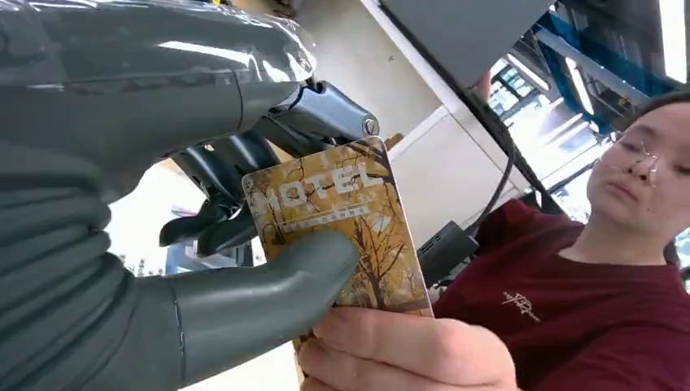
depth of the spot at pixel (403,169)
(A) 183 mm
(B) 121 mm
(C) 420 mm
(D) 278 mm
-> (C) 420 mm
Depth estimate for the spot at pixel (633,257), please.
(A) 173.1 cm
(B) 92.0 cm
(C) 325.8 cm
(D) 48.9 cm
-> (D) 48.9 cm
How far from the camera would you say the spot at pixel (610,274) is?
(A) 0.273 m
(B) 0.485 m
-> (B) 0.485 m
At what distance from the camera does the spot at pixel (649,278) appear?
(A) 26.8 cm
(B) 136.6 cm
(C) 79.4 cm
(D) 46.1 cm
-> (D) 46.1 cm
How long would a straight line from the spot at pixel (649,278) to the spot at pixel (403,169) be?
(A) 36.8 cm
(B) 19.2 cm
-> (A) 36.8 cm
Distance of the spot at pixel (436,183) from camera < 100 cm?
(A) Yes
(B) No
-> (A) Yes
